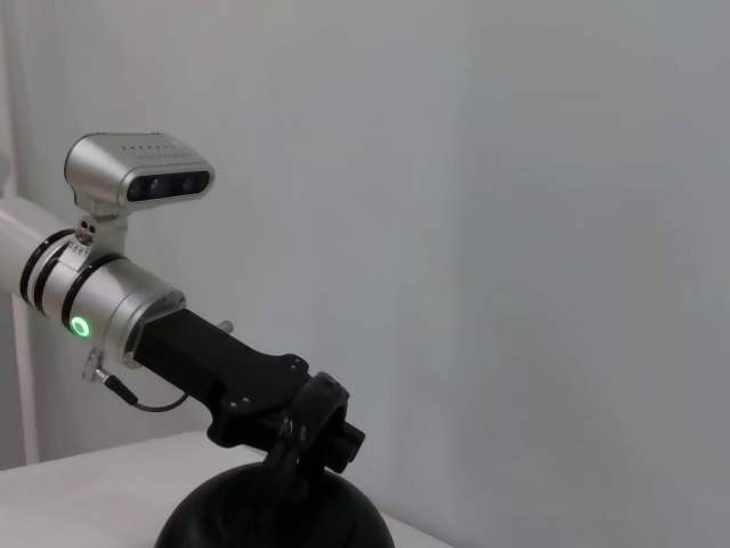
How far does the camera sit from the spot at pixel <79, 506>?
The camera is 66.3 cm from the spot at pixel <79, 506>.
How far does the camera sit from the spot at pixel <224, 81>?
The camera is 73.0 cm from the spot at pixel <224, 81>.
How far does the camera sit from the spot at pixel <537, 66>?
The camera is 46.7 cm from the spot at pixel <537, 66>.
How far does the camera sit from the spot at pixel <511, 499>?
The camera is 51.8 cm from the spot at pixel <511, 499>.
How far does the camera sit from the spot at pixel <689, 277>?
The camera is 40.8 cm from the spot at pixel <689, 277>.
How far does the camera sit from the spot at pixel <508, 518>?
The camera is 52.2 cm from the spot at pixel <508, 518>.
